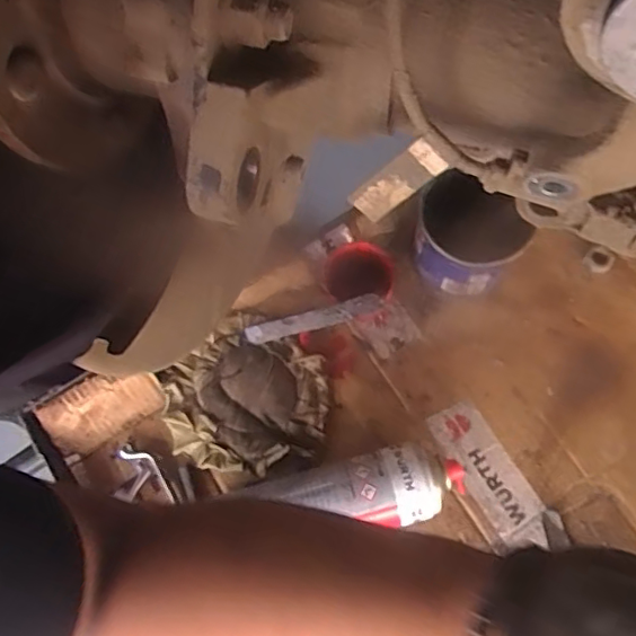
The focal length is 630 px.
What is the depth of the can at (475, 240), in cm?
59.6
